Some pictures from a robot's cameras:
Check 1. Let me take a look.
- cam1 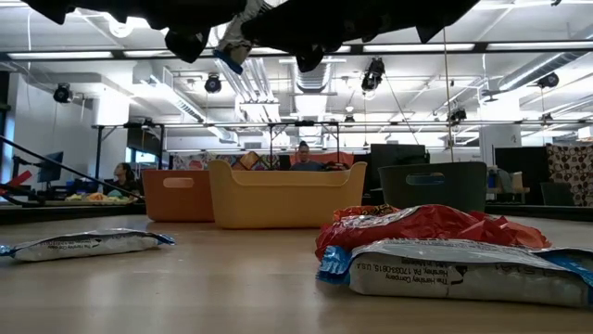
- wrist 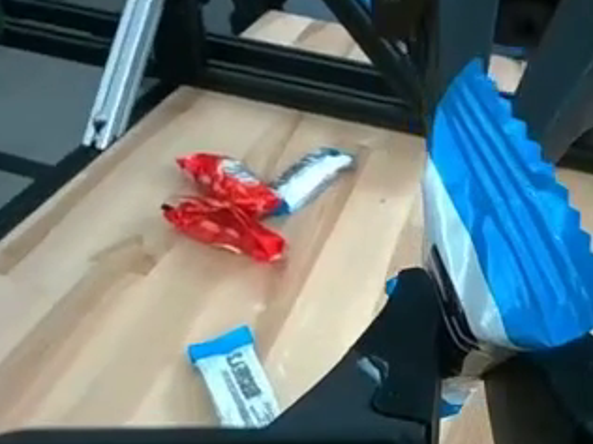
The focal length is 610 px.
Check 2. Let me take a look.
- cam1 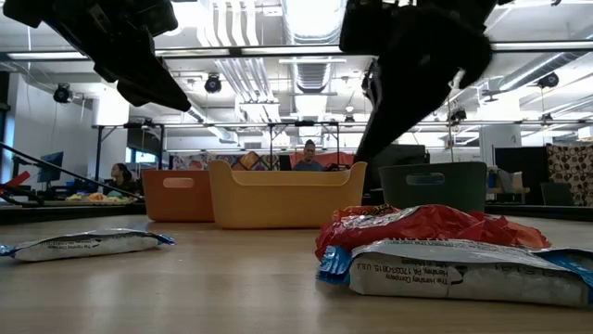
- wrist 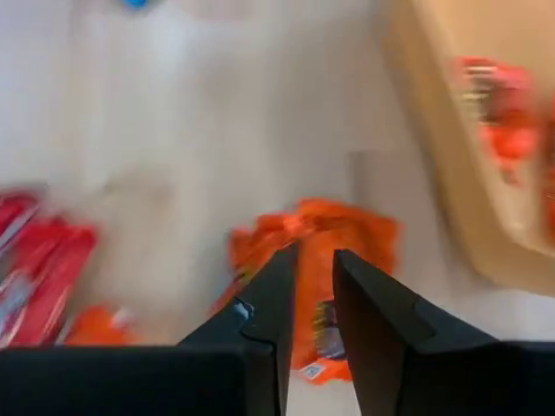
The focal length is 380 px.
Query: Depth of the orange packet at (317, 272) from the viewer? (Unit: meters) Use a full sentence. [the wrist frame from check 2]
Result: The camera sees the orange packet at (317, 272) at a depth of 0.163 m.
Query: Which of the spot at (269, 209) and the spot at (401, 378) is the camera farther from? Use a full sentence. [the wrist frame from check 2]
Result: Comparing the spot at (269, 209) with the spot at (401, 378), the object at greater depth is the spot at (269, 209).
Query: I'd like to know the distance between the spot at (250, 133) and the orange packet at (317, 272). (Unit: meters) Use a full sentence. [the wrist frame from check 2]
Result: A straight line from the spot at (250, 133) to the orange packet at (317, 272) would be 0.079 m long.
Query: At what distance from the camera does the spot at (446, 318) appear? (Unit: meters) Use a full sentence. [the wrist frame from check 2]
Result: Looking through the camera, the spot at (446, 318) is about 0.066 m away.
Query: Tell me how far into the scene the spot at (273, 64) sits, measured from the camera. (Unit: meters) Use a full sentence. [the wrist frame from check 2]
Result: The spot at (273, 64) lies at roughly 0.202 m from the camera.
